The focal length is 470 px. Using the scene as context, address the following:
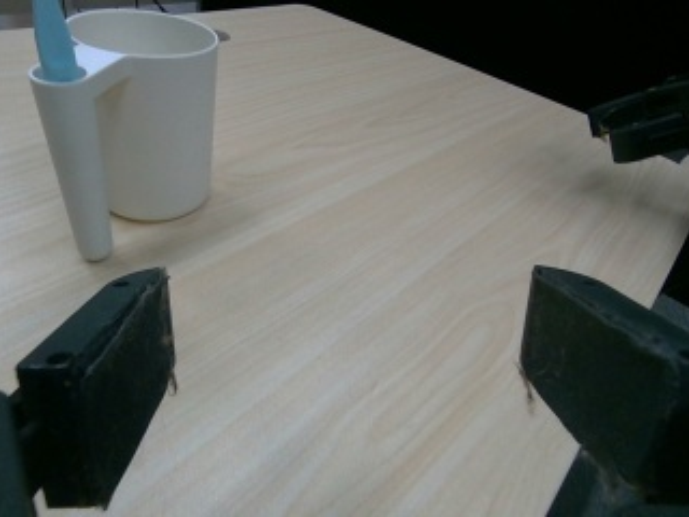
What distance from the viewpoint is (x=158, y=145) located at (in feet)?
0.767

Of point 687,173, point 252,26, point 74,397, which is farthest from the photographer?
point 252,26

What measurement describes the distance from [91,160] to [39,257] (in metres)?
0.070

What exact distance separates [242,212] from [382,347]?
12.5 centimetres

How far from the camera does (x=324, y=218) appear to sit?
30.2 cm

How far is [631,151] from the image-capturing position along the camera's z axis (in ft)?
1.081

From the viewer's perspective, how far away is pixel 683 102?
14.30 inches

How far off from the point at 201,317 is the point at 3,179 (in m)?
0.165

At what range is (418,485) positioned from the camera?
0.182 m

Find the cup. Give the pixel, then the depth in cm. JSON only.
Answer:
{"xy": [147, 110], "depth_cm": 21.9}

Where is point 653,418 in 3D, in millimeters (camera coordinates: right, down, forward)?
(43, 23, 68)

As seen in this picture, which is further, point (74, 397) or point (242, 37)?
point (242, 37)

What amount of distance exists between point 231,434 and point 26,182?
0.210 m

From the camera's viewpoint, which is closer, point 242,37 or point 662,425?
point 662,425

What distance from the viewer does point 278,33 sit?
0.592 meters

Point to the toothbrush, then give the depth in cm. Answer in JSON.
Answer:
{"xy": [52, 39], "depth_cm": 16.0}

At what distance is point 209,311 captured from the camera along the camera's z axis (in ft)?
0.738

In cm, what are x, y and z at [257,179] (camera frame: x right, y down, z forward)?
(-6.1, -5.5, 32.2)

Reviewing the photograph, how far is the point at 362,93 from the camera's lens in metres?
0.480
